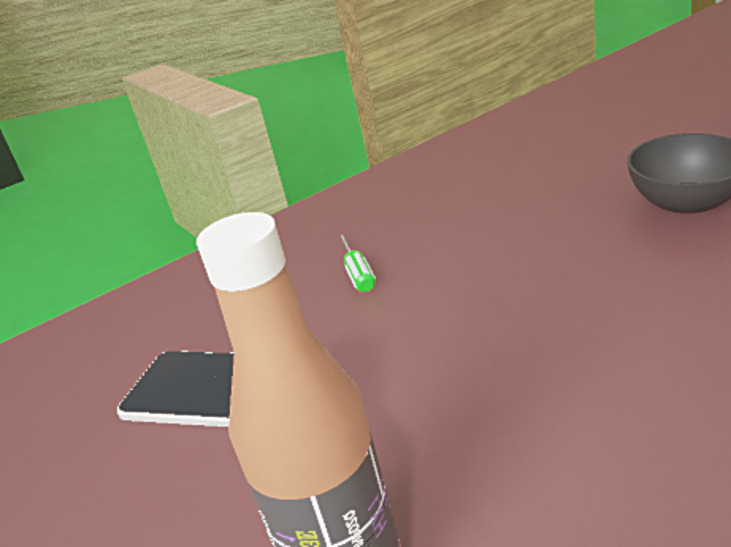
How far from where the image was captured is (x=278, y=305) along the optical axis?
29.8 cm

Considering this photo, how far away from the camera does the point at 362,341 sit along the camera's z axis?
60.5 cm

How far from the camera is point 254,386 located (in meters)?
0.311

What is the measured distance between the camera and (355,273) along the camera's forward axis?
660 millimetres

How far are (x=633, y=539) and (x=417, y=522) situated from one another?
122 millimetres

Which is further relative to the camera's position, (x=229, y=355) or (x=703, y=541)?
(x=229, y=355)

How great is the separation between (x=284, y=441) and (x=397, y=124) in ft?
5.733

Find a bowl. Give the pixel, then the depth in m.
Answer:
[690,167], 0.706 m

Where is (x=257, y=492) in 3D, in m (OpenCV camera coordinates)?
(-0.047, 0.096, 0.337)

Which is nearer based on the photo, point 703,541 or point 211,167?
point 703,541

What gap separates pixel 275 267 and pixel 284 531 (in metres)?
0.129

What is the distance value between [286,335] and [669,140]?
539 mm

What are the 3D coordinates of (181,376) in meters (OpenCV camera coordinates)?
(-0.143, 0.080, 0.601)

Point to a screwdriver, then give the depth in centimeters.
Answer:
[359, 268], 66.4 centimeters

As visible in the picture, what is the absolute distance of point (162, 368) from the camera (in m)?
0.615

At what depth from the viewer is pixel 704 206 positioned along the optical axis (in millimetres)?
639

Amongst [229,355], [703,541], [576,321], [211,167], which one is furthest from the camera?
[211,167]

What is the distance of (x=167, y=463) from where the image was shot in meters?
0.534

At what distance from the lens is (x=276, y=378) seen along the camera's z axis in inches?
12.13

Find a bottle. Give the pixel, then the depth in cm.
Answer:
(303, 441), 31.4 cm
